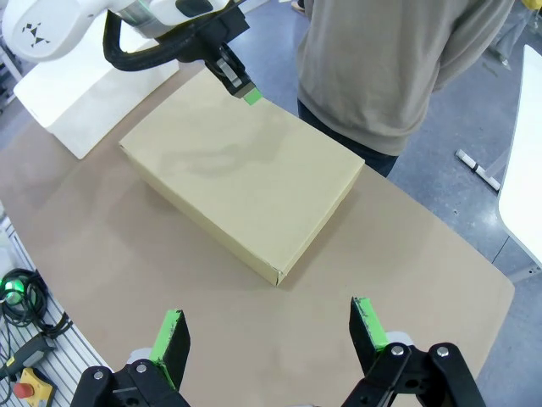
Prompt: how far is it the spot at pixel (410, 144) to the spot at pixel (285, 53)
Give it in cm. Answer in a sentence.
Response: The Euclidean distance from the spot at pixel (410, 144) to the spot at pixel (285, 53) measures 113.7 cm.

Prompt: how far is it the spot at pixel (225, 375) to the spot at pixel (218, 167)
Give it in cm. Answer in a sentence.
Response: The Euclidean distance from the spot at pixel (225, 375) to the spot at pixel (218, 167) measures 32.5 cm.

Prompt: how far is it the spot at pixel (518, 114) to the spot at pixel (449, 95)
Give it in cm. Answer in a sentence.
Response: The Euclidean distance from the spot at pixel (518, 114) to the spot at pixel (449, 95) measures 138.9 cm.

Prompt: From the camera's point of view, which is nearer: the spot at pixel (410, 144) or the spot at pixel (353, 118)? Answer in a sentence.
Response: From the camera's viewpoint, the closer of the spot at pixel (410, 144) and the spot at pixel (353, 118) is the spot at pixel (353, 118).

Prompt: Looking at this photo, what's the depth of the spot at pixel (218, 167) in cm? Answer in a sentence.
Response: The depth of the spot at pixel (218, 167) is 44.2 cm.

Prompt: Find the distance between the spot at pixel (449, 95) and the camera. Give it in cm. Answer in a sentence.
Response: The picture puts the spot at pixel (449, 95) at a depth of 183.6 cm.

Prompt: Where along the depth axis is the spot at pixel (518, 114), counting from the camera in cm? Answer in a sentence.
Response: The depth of the spot at pixel (518, 114) is 67.4 cm.

